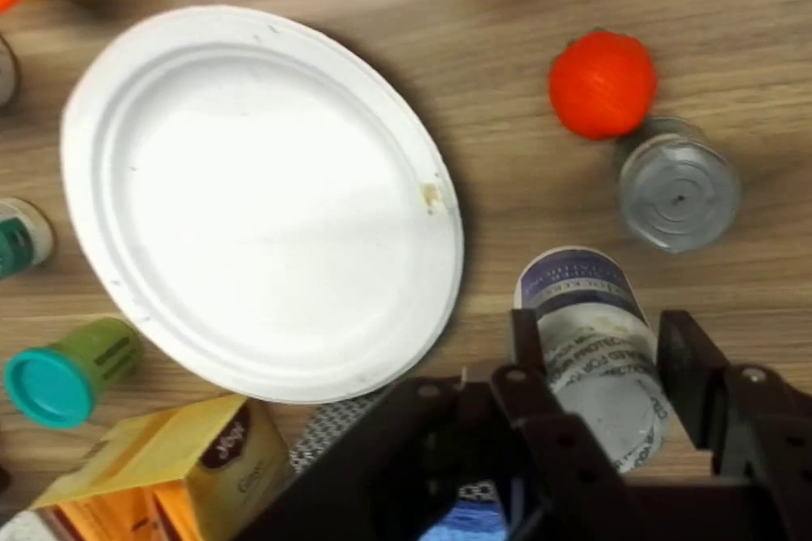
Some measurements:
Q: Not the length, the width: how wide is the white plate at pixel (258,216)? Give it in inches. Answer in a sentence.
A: The real width of the white plate at pixel (258,216) is roughly 8.6 inches.
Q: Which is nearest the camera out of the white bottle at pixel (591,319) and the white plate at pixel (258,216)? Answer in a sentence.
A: Checking the white bottle at pixel (591,319) against the white plate at pixel (258,216), the one with less depth is the white bottle.
